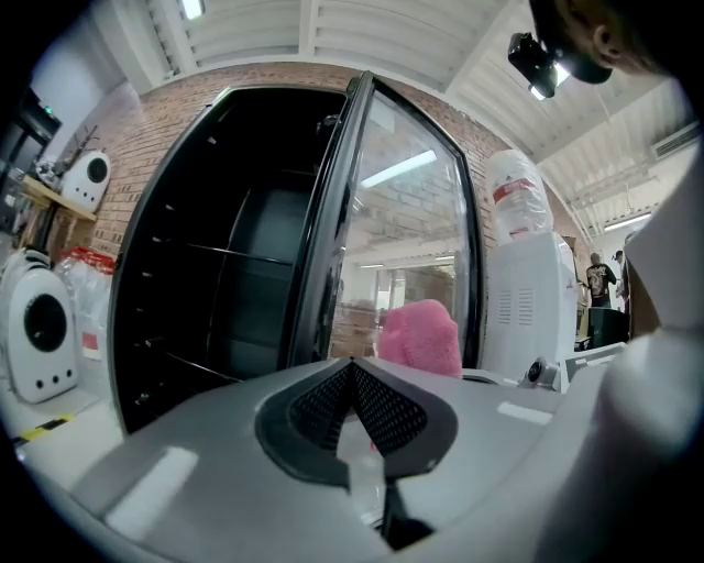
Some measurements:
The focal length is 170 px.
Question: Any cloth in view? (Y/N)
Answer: Y

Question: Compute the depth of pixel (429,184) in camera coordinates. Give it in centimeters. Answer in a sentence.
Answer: Looking through the camera, pixel (429,184) is about 30 cm away.

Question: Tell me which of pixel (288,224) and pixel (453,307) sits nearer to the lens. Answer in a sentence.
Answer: Checking pixel (288,224) against pixel (453,307), the one with less depth is pixel (453,307).

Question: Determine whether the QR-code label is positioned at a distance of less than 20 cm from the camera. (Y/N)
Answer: The camera can't see the QR-code label from here.

